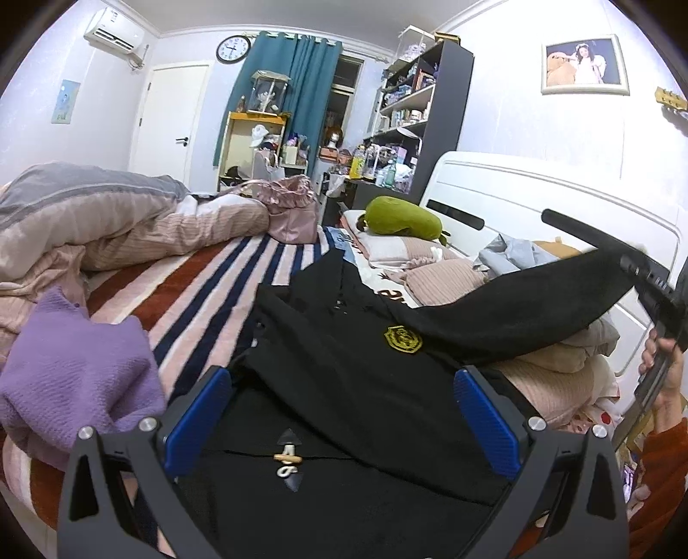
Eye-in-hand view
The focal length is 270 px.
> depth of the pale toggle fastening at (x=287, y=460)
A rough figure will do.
26 cm
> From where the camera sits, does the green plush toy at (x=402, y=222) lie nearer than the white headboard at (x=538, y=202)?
Nope
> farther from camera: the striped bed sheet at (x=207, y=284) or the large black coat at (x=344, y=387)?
The striped bed sheet
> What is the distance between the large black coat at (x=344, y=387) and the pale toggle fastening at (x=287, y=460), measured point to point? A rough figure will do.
16 cm
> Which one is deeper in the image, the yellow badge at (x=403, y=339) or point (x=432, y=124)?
Point (x=432, y=124)
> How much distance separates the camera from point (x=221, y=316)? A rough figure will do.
50 cm
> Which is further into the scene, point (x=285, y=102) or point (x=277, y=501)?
Point (x=285, y=102)
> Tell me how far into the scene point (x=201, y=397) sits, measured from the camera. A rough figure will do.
8 cm
